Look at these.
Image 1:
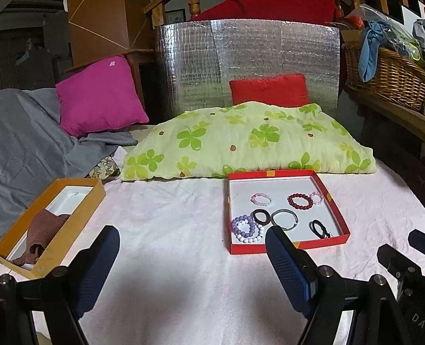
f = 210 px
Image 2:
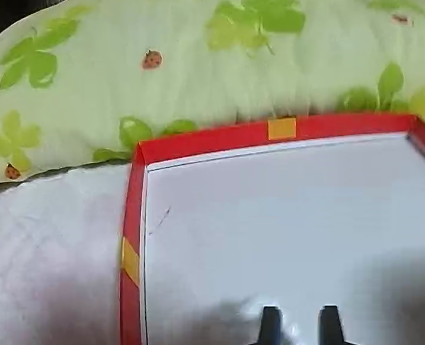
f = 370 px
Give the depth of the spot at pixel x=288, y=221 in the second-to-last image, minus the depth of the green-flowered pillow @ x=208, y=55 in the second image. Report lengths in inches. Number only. 5.5
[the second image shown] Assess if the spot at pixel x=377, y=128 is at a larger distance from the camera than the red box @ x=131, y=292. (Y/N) Y
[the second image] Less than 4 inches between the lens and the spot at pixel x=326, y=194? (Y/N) N
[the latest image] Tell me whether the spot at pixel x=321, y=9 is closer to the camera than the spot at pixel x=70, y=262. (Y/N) N
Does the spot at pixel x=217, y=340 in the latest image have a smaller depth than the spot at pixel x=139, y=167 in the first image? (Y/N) Y
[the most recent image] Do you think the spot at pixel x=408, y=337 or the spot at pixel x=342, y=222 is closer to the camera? spot at pixel x=408, y=337
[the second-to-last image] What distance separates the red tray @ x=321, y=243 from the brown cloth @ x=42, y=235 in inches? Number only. 24.5
